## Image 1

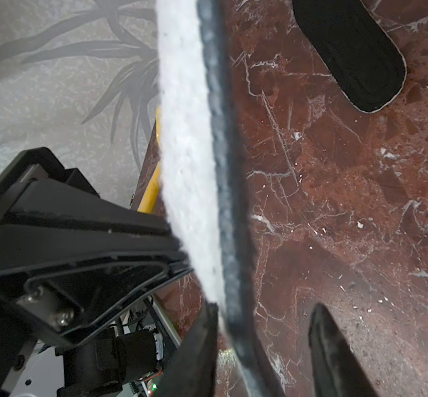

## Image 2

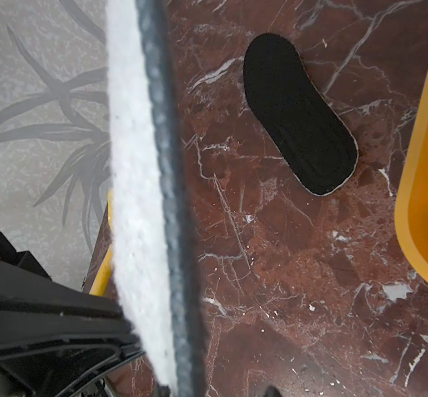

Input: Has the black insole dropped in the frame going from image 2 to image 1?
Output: no
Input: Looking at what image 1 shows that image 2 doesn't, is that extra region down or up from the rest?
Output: down
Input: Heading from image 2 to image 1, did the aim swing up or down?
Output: down
